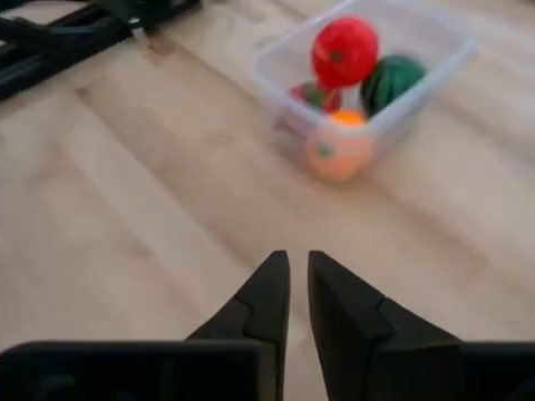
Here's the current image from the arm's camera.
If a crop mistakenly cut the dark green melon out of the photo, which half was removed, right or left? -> Right.
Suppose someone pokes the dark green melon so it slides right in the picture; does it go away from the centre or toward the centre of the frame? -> Away from the centre.
